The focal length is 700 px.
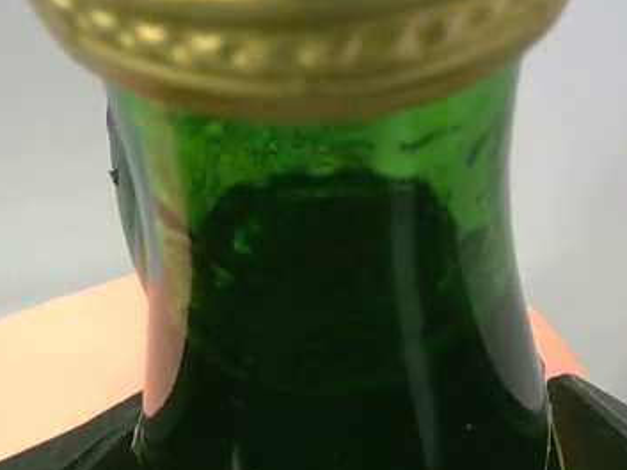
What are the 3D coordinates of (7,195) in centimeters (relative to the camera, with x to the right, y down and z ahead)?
(-24.6, -3.0, 59.3)

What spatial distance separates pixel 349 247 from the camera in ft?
0.24

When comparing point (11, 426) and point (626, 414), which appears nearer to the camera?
point (626, 414)

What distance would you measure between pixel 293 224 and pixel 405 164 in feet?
0.04

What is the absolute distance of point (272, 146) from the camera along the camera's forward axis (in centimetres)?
7.0

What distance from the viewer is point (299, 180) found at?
7.1 cm

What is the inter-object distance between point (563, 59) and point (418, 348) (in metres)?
0.36

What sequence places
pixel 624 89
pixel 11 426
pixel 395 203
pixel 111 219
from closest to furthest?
pixel 395 203 < pixel 11 426 < pixel 624 89 < pixel 111 219

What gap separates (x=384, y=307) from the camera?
77mm

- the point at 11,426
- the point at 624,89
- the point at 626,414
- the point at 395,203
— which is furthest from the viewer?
the point at 624,89

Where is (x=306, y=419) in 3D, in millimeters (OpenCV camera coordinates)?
(-1, 22, 80)

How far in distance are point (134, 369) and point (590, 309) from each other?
291mm

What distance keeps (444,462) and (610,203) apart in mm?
321

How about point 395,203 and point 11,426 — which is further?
point 11,426

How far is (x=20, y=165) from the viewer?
574 mm

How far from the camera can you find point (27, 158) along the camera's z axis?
1.874 ft

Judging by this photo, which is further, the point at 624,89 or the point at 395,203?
the point at 624,89

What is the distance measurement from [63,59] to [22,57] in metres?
0.03

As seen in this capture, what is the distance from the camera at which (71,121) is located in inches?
21.82

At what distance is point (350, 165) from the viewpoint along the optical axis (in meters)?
0.07

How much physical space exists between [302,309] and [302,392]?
0.01 meters

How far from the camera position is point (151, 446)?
9.9 centimetres

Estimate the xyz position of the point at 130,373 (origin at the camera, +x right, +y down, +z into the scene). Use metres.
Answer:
(-0.056, 0.043, 0.218)
